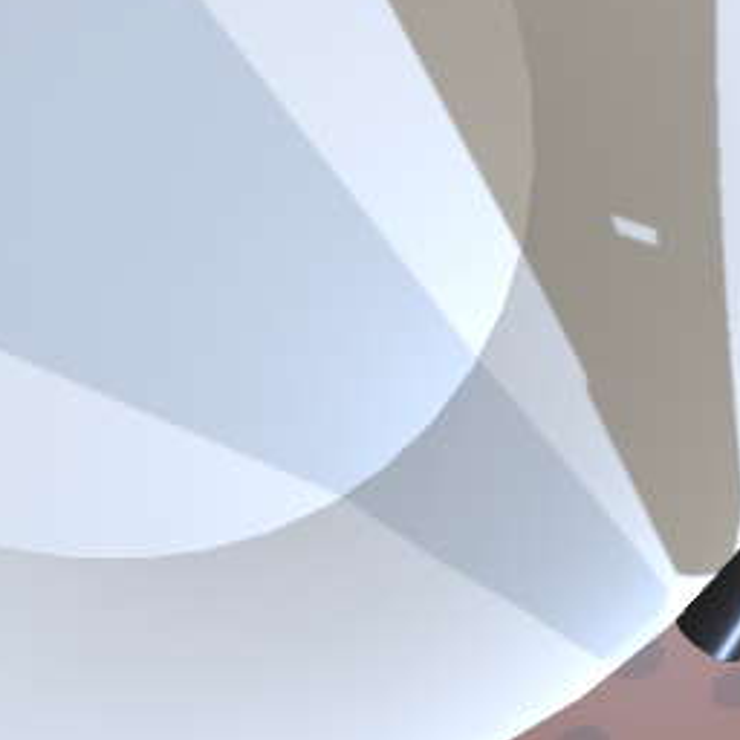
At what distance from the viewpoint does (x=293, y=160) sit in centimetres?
11.2

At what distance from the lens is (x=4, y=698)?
129mm

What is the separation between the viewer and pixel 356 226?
4.54 inches

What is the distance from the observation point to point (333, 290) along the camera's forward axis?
0.118 metres

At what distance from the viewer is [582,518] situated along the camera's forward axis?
0.402ft

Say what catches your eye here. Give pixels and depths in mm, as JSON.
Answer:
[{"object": "plate", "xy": [226, 183], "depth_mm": 113}]
